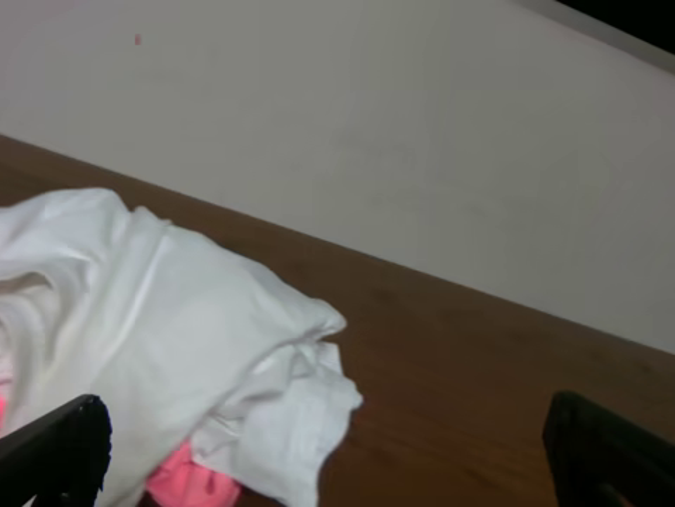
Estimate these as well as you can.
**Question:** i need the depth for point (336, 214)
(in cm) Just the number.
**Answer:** 62.8

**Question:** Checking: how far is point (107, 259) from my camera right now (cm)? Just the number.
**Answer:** 27.6

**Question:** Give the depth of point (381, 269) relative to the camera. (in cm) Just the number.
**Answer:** 62.9

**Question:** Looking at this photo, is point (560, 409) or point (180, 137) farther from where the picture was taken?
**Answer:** point (180, 137)

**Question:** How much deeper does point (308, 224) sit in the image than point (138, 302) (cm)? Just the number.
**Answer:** 36.3

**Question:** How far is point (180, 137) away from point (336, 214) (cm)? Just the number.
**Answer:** 22.6

